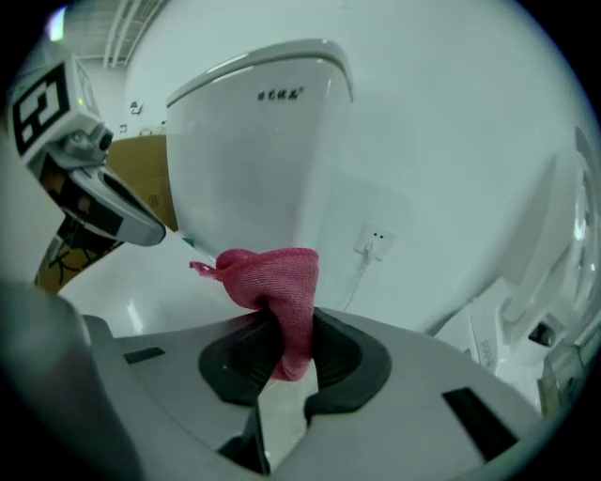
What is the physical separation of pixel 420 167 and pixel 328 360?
349 millimetres

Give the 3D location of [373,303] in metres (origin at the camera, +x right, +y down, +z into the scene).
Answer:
(0.228, 0.212, 0.401)

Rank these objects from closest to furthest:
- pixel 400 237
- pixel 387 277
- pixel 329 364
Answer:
pixel 329 364 → pixel 400 237 → pixel 387 277

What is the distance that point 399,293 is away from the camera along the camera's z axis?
13.88 inches

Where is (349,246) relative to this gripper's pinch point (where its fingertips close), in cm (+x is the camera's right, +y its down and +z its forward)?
(13.2, -2.9, 25.1)

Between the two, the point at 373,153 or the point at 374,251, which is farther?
the point at 374,251

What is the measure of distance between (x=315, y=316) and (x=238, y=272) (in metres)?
0.062

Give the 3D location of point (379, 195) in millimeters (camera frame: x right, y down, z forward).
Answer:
(171, -91, 281)

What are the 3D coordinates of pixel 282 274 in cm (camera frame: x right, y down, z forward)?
(-1.3, 2.4, 9.0)

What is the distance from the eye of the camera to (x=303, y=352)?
0.094 metres

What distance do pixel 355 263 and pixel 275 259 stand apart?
0.327m

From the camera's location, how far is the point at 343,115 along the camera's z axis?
237mm

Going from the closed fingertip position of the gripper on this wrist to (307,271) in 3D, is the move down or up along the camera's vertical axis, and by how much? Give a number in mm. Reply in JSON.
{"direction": "up", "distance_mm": 29}

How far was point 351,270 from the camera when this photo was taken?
1.252 ft

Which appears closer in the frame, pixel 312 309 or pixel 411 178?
pixel 312 309

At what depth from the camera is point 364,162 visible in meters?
0.265

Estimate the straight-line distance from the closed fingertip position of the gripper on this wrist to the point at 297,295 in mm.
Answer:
23

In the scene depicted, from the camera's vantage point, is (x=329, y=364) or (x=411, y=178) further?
(x=411, y=178)

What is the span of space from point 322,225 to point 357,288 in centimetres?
22.3

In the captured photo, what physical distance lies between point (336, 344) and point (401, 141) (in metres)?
0.343

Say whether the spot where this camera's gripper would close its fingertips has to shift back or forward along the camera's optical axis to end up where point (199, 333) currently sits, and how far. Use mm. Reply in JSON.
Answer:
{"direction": "back", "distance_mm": 51}

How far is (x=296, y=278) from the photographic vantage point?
9.2 centimetres

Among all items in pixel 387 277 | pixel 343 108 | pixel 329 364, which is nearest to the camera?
pixel 329 364

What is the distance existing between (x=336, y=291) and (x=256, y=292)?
15.53 inches

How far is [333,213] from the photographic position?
13.29 inches

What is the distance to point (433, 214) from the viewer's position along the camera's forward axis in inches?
9.73

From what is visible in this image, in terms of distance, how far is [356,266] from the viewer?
0.372m
